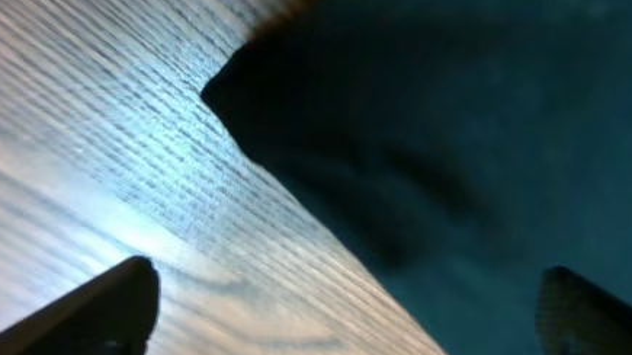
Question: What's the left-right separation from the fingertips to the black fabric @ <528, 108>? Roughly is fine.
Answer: 4 cm right.

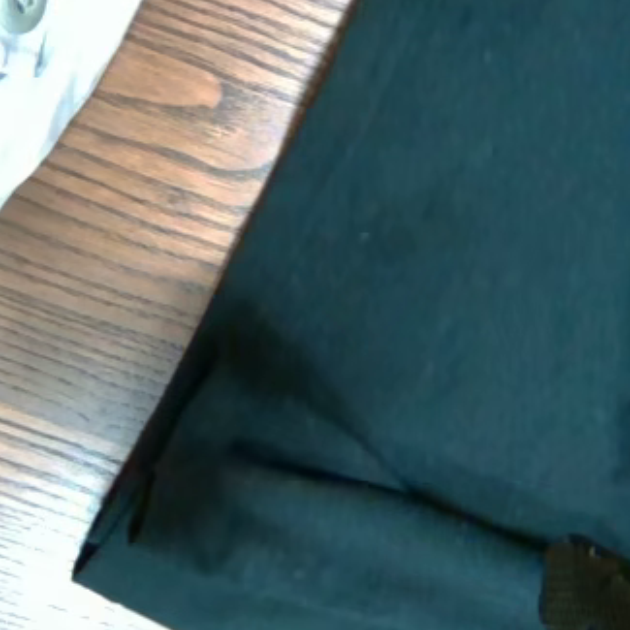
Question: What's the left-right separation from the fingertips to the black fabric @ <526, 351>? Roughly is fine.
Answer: 9 cm right.

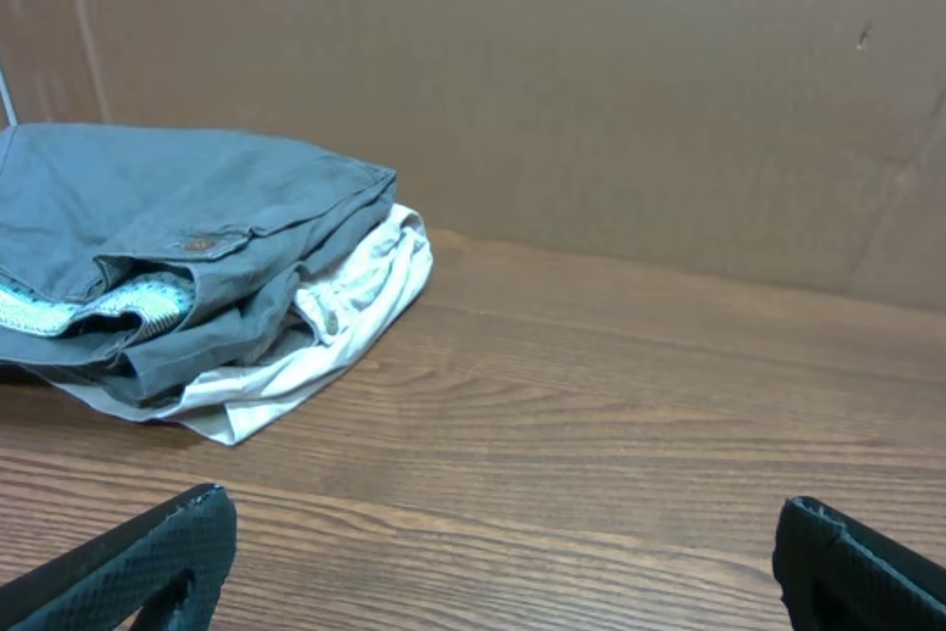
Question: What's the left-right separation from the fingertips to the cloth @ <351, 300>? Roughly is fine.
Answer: 11 cm left.

